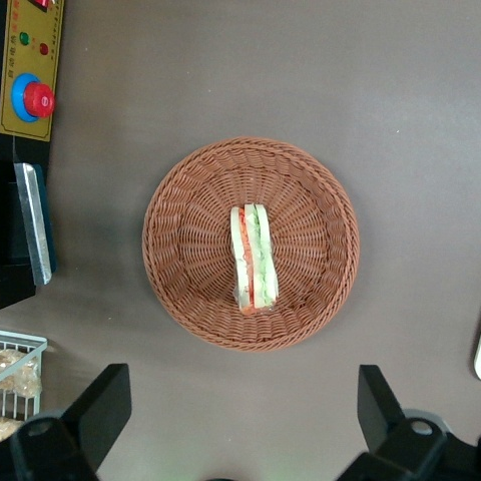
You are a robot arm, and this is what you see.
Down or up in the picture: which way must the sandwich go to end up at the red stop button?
up
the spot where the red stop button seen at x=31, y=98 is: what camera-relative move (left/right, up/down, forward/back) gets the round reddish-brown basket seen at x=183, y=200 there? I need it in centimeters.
left 16.8 cm, up 11.6 cm and back 8.2 cm
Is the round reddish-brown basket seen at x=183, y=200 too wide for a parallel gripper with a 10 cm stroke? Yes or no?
yes
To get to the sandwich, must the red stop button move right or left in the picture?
right
